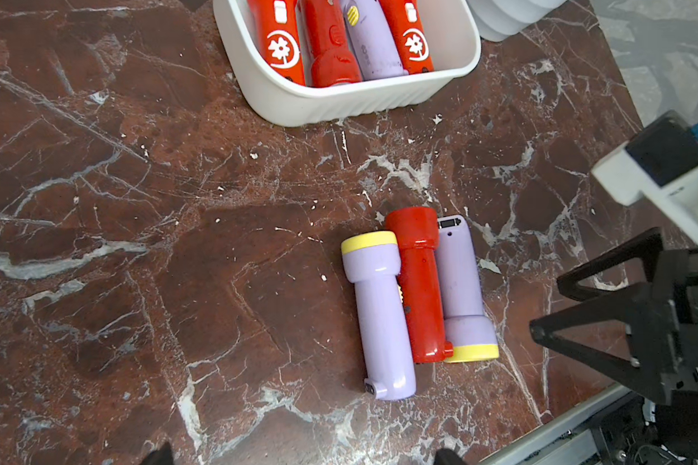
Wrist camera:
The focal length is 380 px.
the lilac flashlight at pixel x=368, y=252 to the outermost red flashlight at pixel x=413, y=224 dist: 2 inches
